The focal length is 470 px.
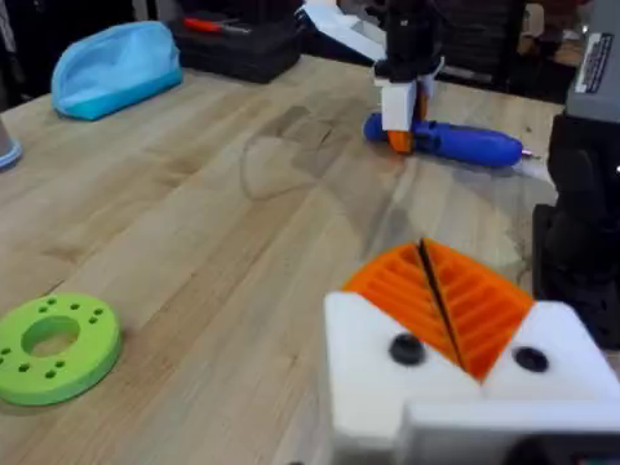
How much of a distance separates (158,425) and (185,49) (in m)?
0.687

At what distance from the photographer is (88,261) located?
416mm

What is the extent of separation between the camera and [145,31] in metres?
0.699

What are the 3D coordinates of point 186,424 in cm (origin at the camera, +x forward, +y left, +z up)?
(30.1, 8.0, -12.4)

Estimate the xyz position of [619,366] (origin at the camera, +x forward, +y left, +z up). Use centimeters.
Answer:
(36.4, -23.7, -10.3)

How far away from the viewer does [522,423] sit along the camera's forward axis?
81mm

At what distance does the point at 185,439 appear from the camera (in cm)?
29.3

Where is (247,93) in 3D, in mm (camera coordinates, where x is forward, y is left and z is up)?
(765, 102, 226)

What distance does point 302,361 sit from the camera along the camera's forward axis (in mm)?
349

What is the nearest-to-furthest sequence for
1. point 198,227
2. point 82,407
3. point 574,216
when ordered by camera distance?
point 82,407
point 574,216
point 198,227

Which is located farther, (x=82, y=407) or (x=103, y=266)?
(x=103, y=266)

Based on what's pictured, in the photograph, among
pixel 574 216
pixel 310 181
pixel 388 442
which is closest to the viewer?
pixel 388 442

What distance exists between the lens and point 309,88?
80.4cm

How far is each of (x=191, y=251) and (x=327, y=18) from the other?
35.4 cm

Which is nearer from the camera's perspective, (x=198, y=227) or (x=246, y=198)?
(x=198, y=227)

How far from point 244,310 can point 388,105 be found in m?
0.331

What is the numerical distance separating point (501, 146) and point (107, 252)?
0.474 meters

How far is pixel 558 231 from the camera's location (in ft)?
1.388

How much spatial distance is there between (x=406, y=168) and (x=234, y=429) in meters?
0.407

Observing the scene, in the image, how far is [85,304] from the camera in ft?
1.145

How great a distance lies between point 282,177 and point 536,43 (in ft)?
4.909

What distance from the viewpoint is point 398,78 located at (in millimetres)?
559

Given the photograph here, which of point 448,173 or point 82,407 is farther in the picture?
point 448,173
